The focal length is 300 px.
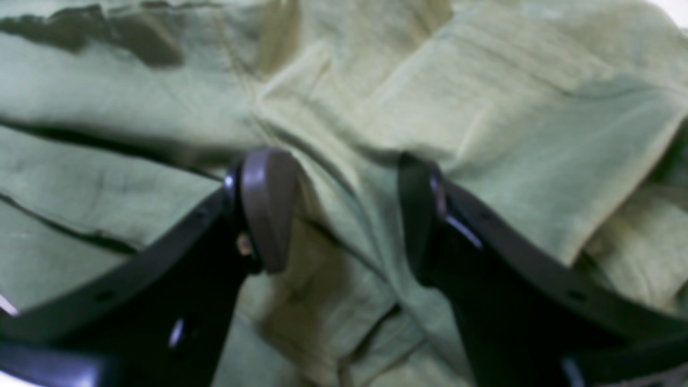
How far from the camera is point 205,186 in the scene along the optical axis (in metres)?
0.113

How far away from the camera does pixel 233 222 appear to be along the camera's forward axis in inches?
3.22

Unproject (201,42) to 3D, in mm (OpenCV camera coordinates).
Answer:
(-54, -57, 111)

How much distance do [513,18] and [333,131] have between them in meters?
0.083

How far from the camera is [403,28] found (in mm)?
112

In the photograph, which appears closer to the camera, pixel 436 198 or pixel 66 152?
pixel 436 198

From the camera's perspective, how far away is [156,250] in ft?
0.217

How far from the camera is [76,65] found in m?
0.118

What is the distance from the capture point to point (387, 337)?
10.4cm

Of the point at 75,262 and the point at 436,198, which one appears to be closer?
the point at 436,198

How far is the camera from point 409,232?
97 millimetres

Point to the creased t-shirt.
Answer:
(484, 107)

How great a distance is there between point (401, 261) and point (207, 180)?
78 mm

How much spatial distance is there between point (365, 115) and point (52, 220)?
0.130 metres

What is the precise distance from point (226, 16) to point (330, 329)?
0.394 feet

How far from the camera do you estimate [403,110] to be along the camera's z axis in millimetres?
107

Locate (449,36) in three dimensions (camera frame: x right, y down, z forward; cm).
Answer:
(4.0, -6.0, 11.2)
